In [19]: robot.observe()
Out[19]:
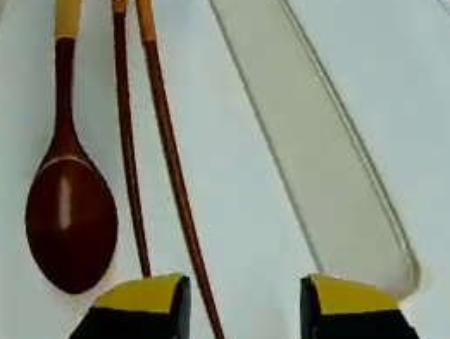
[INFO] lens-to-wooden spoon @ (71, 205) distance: 140 mm
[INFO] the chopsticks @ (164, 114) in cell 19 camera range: 180 mm
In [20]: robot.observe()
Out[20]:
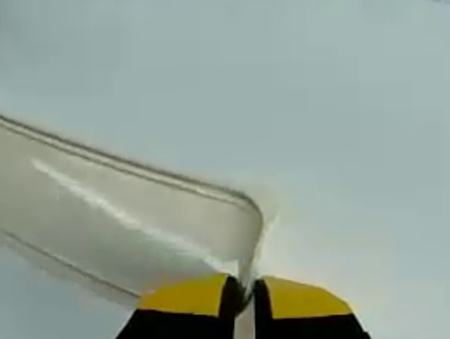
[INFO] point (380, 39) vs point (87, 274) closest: point (87, 274)
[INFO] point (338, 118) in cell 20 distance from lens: 164 mm
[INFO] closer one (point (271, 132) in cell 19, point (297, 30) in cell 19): point (271, 132) in cell 19
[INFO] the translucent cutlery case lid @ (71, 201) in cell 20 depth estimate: 160 mm
